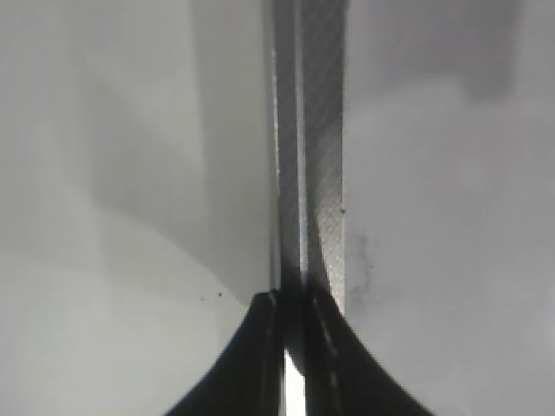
Give the depth of point (407, 235) relative to the camera. Measure in mm. -> approx. 124mm
distance from camera to the point at (309, 129) (mm)? -> approx. 109mm
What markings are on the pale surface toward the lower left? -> A few small dark specks.
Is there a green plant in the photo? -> No, there isn't one.
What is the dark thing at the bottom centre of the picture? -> It looks like the dark tips of the gripper's fingers, close together.
Checking: how far is point (533, 299) from my camera right now (mm)? -> approx. 135mm
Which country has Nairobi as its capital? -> Kenya.
